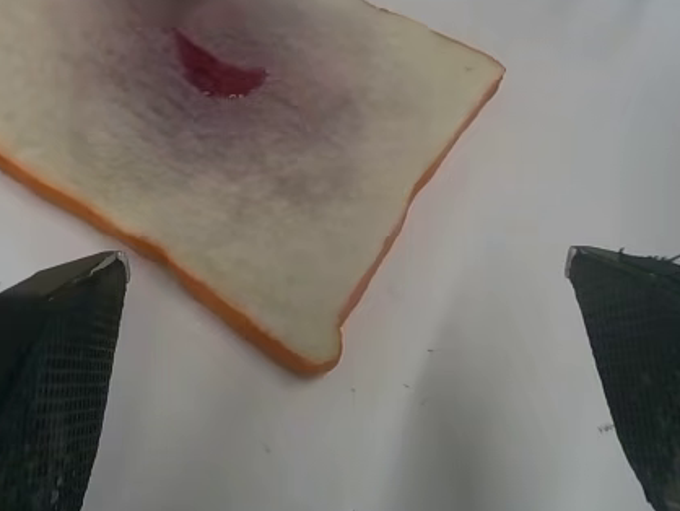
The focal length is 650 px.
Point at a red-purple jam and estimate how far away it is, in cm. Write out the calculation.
Location: (215, 77)
Edges: (178, 56), (255, 91)
Size in the image = √((255 − 178)² + (91 − 56)²) = 85 px
Actual size ≈ 2.2 cm
Distance = focal length × actual size ÷ size in the image = 650 × 2.2 ÷ 85 = 16.8 cm
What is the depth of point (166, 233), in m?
0.14
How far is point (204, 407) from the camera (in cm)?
12.5
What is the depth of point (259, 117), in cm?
15.7
